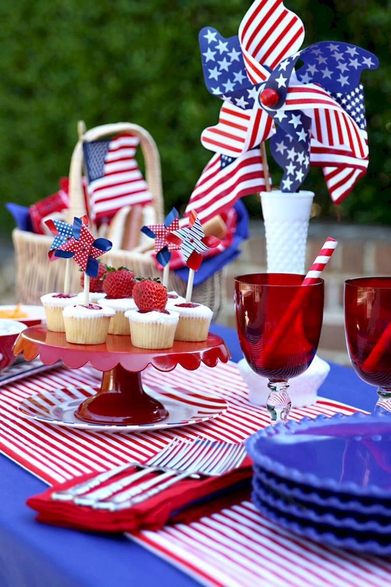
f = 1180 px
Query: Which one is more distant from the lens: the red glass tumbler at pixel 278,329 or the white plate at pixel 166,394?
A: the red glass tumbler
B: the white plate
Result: B
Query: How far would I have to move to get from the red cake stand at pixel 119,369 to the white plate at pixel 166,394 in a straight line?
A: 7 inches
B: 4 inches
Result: B
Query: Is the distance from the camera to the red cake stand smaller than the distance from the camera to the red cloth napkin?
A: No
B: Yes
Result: A
